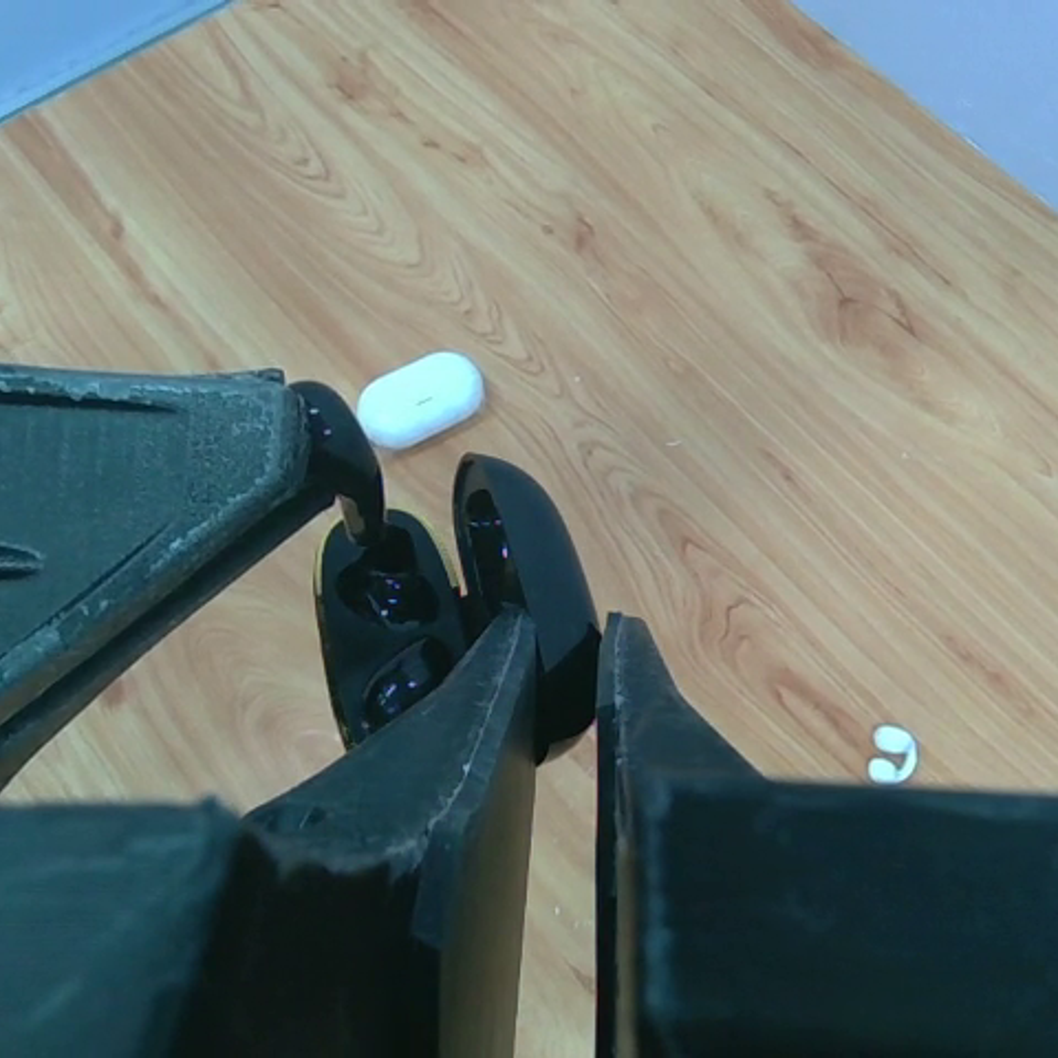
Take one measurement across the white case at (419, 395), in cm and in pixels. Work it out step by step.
Real span ≈ 4.0 cm
Endpoints: (405, 366), (439, 435)
Span in pixels = √((439 - 405)² + (435 - 366)²) = 77 px
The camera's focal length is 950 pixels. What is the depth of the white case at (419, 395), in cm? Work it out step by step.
Depth = focal length · real span / span in pixels = 950 · 4.0 / 77 = 49.4 cm
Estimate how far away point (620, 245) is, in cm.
55.9
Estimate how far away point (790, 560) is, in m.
0.487
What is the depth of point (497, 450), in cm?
50.4
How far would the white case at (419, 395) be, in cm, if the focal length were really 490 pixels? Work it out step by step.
Depth = focal length · real span / span in pixels = 490 · 4.0 / 77 = 25.5 cm
